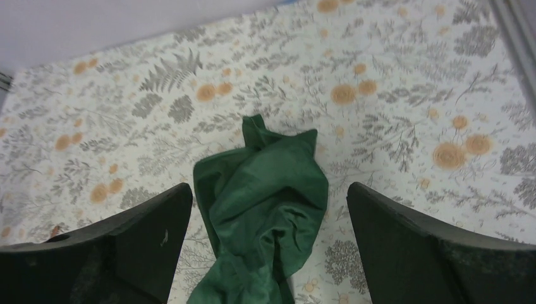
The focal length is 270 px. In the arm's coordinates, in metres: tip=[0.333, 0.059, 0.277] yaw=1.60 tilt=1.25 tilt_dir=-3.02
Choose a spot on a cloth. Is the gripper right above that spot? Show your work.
Cloth: at (261, 182)
Going straight down, the gripper lands at: (321, 229)
Gap right in the picture ~ -0.083 m
Gap up in the picture ~ 0.070 m
Picture right, in the arm's axes = (cos(yaw), sin(yaw)) = (cos(1.60), sin(1.60)) = (-0.029, 1.000)
Picture up, in the arm's axes = (-sin(yaw), cos(yaw)) = (-1.000, -0.029)
Move = gap right * picture right + gap up * picture up = -0.083 * (-0.029, 1.000) + 0.070 * (-1.000, -0.029) = (-0.068, -0.085) m
New position = tip + move = (0.333, 0.059) + (-0.068, -0.085) = (0.265, -0.026) m
Length of the move = sqrt((-0.068)**2 + (-0.085)**2) = 0.109 m
Lined up (within 0.02 m)? 0.109 >= 0.02, so no
